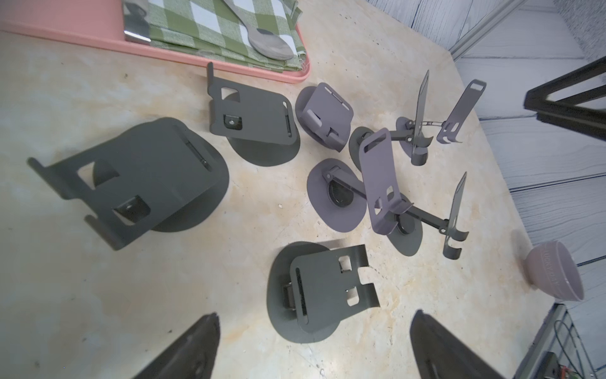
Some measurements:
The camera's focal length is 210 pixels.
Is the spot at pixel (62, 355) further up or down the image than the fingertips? The spot at pixel (62, 355) is further down in the image.
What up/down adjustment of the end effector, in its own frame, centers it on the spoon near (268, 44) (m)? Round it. You'd move 0.13m up.
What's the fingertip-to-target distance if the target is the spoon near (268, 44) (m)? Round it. About 0.26m from the spoon near (268, 44).
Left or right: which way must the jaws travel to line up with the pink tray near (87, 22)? Confirmed: left.
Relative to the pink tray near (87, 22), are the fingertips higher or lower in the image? In the image, the fingertips appear lower than the pink tray near (87, 22).
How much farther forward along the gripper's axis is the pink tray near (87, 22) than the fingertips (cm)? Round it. That'd be 14cm.
